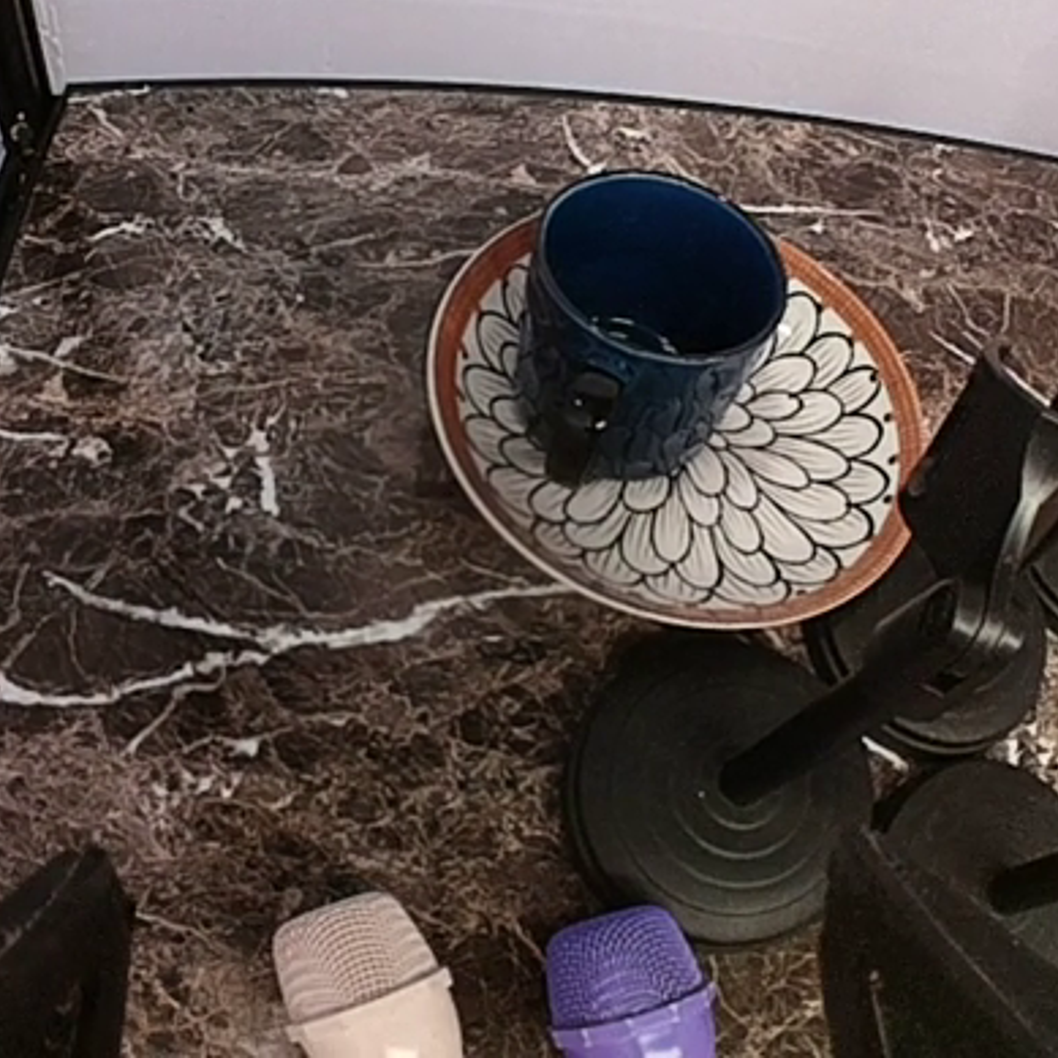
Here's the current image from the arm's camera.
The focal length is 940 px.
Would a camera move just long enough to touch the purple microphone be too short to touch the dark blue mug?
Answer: yes
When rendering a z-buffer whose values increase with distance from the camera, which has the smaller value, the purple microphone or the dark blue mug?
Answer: the purple microphone
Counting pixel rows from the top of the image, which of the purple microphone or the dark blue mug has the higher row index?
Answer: the purple microphone
